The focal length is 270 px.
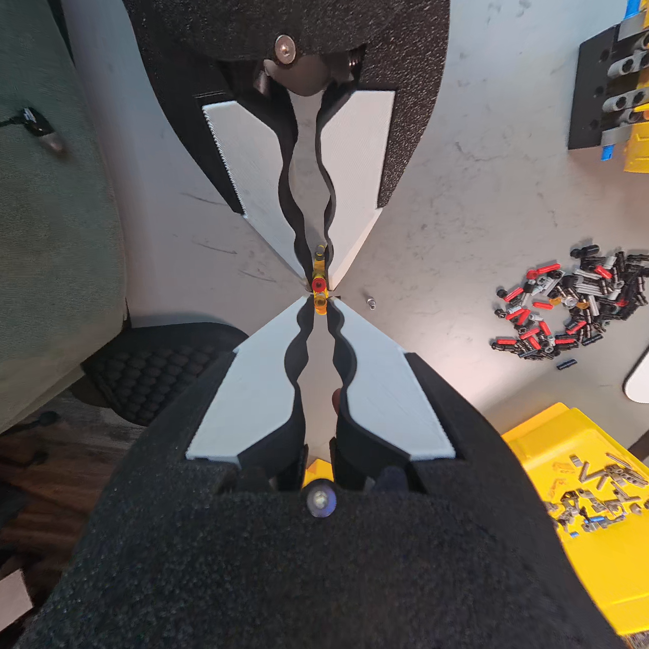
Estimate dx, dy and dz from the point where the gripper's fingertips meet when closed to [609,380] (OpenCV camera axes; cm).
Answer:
(29.6, 7.3, 13.0)

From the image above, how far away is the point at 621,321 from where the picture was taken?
25.0 cm

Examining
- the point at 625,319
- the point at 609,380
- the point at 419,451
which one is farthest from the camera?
the point at 609,380

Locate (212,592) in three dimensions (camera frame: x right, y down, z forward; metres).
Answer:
(-0.017, 0.040, 0.041)

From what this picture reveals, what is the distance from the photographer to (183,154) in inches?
7.96

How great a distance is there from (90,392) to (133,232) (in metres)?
0.32

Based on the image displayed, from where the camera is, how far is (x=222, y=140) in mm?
100

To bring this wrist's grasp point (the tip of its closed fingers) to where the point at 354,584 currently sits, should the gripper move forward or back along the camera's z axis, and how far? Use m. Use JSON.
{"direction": "back", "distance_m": 0.111}

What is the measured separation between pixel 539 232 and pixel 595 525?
1.479 ft

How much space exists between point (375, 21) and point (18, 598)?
3463 mm

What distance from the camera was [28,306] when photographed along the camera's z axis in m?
0.17

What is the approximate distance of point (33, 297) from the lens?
17.1cm

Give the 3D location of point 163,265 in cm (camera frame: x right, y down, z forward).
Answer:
(-14.4, -5.3, 24.4)

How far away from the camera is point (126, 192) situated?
21.6 centimetres

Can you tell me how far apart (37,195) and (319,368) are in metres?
0.24

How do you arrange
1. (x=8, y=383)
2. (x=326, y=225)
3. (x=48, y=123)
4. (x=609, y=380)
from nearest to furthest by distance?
(x=326, y=225) < (x=48, y=123) < (x=8, y=383) < (x=609, y=380)

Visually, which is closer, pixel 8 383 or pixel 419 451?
pixel 419 451

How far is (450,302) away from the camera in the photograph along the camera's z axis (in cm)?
24.9

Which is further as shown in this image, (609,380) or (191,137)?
(609,380)

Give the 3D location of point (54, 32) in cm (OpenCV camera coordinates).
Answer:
(-15.0, -16.2, 15.1)

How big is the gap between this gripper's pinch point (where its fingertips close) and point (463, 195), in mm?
146

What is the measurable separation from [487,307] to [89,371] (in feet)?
1.31

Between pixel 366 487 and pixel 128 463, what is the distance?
0.851ft

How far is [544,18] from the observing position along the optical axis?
161 millimetres

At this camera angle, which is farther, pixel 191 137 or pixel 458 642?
pixel 191 137

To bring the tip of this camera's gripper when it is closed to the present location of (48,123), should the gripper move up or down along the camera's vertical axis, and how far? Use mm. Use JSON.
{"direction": "up", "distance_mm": 101}

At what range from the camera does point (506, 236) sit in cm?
22.0
